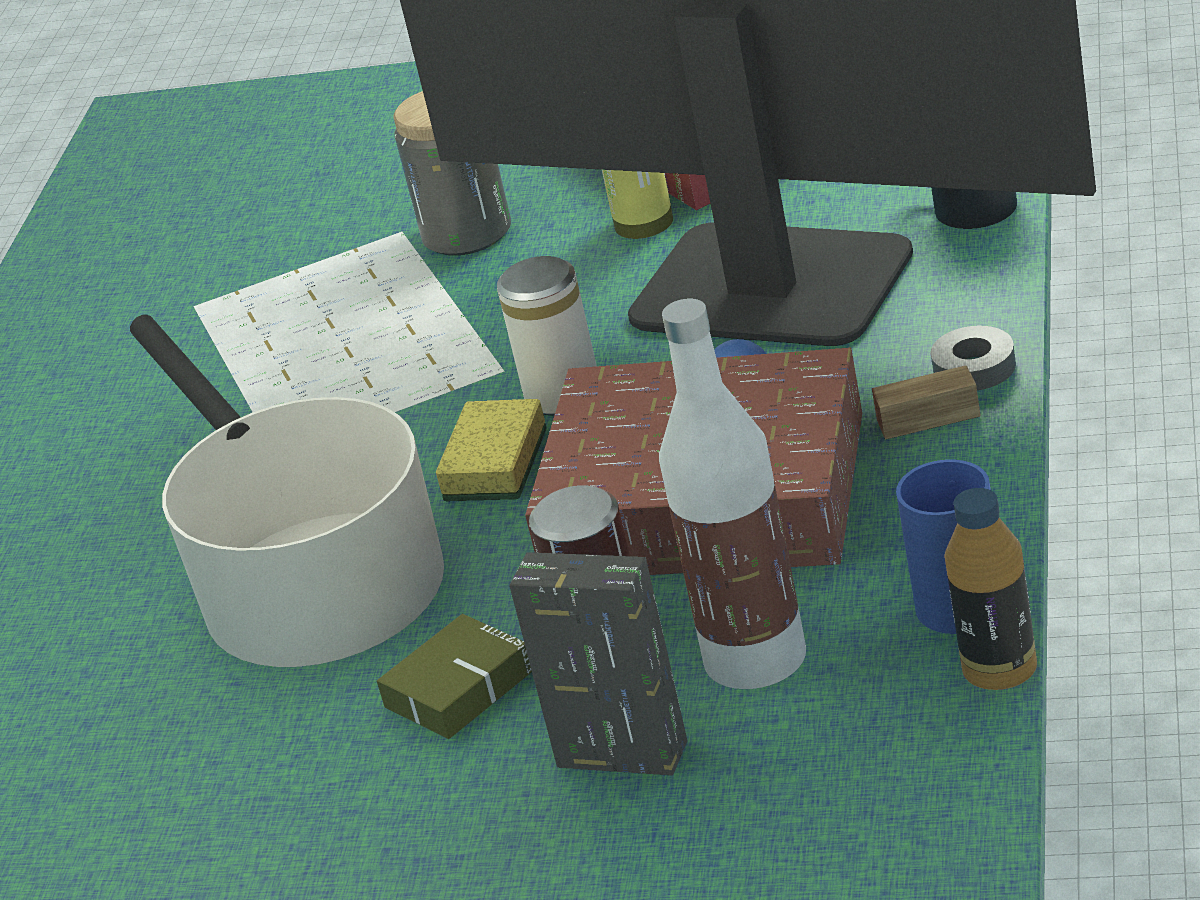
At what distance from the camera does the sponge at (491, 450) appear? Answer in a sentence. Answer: In this image, the depth of the sponge at (491, 450) is roughly 2.34 metres.
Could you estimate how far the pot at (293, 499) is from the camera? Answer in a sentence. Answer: The depth of the pot at (293, 499) is 2.34 metres.
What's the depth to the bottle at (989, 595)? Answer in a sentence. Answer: Measured from the camera, the bottle at (989, 595) is 1.97 metres away.
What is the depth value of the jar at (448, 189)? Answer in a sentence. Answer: From where the picture was taken, the jar at (448, 189) is about 2.63 metres away.
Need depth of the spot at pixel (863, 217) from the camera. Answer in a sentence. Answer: The distance from the camera to the spot at pixel (863, 217) is 2.59 metres.
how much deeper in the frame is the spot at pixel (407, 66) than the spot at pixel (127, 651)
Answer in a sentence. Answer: Measured from the camera, the spot at pixel (407, 66) sits behind the spot at pixel (127, 651) by 0.77 metres.
